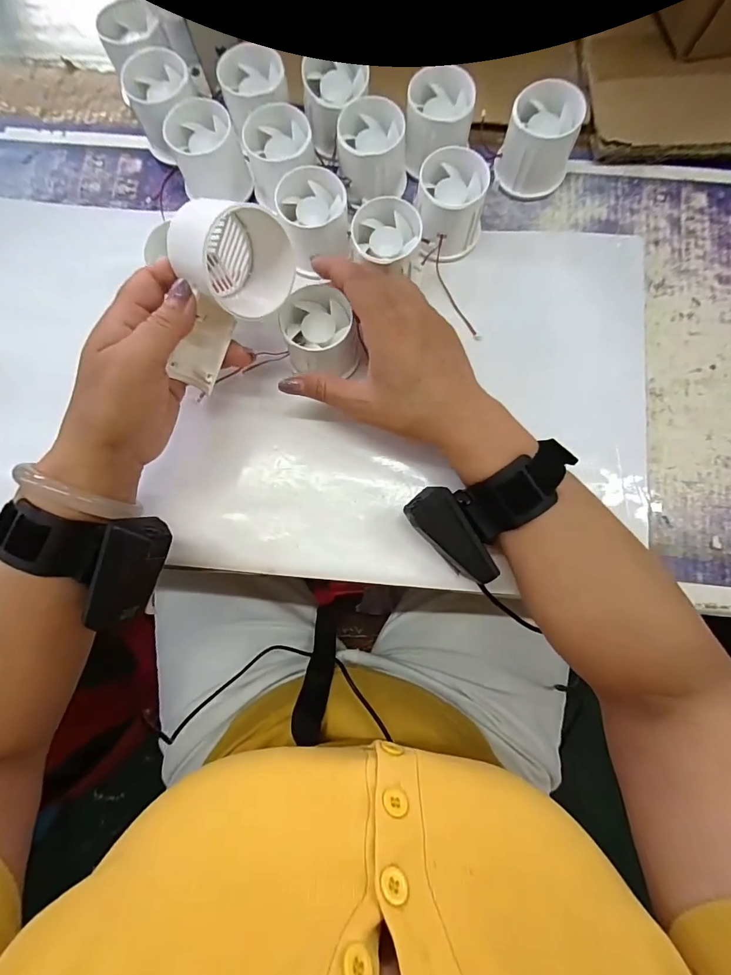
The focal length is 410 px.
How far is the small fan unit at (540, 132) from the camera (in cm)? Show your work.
Edges: (560, 78), (520, 200)
True size: about 9.9 cm
Size in pixels = sqrt((560 - 520)^2 + (200 - 78)^2) = 128 px
Distance = focal length * true size / size in pixels = 410 * 9.9 / 128 = 31.7 cm
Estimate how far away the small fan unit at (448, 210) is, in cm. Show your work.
Edges: (460, 146), (440, 260)
True size: about 9.0 cm
Size in pixels = sqrt((460 - 440)^2 + (260 - 146)^2) = 116 px
Distance = focal length * true size / size in pixels = 410 * 9.0 / 116 = 31.8 cm
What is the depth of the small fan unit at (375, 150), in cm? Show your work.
Edges: (368, 95), (371, 199)
True size: about 8.1 cm
Size in pixels = sqrt((371 - 368)^2 + (199 - 95)^2) = 104 px
Distance = focal length * true size / size in pixels = 410 * 8.1 / 104 = 31.9 cm
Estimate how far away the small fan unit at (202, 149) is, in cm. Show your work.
Edges: (189, 97), (231, 201)
True size: about 8.8 cm
Size in pixels = sqrt((231 - 189)^2 + (201 - 97)^2) = 112 px
Distance = focal length * true size / size in pixels = 410 * 8.8 / 112 = 32.2 cm
